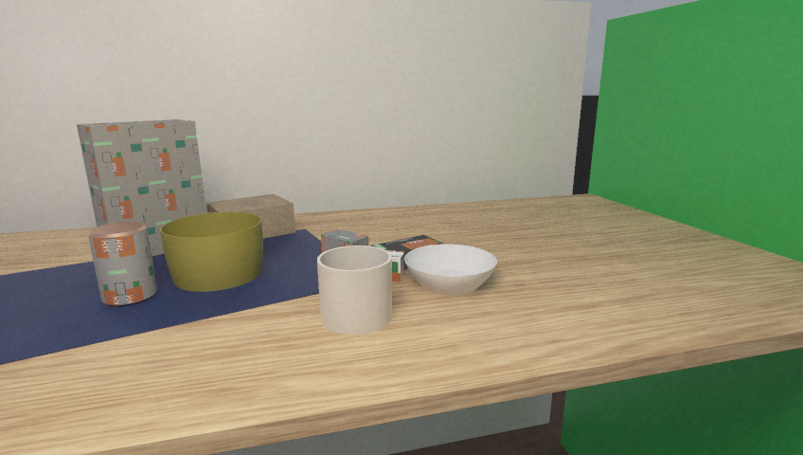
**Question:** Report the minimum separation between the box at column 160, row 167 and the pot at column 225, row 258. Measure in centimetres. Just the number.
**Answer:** 10.1

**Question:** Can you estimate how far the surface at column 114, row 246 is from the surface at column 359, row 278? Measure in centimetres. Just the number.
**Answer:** 35.6

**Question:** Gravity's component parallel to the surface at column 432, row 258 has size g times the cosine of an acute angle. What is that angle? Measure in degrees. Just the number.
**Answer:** 34

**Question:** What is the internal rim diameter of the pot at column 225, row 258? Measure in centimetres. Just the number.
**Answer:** 15.1

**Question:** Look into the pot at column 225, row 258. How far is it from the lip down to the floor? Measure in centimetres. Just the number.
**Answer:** 8.3

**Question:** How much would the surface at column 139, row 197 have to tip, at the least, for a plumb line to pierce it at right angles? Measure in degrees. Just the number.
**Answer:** 90

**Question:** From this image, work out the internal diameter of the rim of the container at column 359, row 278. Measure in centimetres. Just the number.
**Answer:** 9.1

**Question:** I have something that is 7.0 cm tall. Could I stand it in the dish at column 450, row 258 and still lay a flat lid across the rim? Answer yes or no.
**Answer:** No

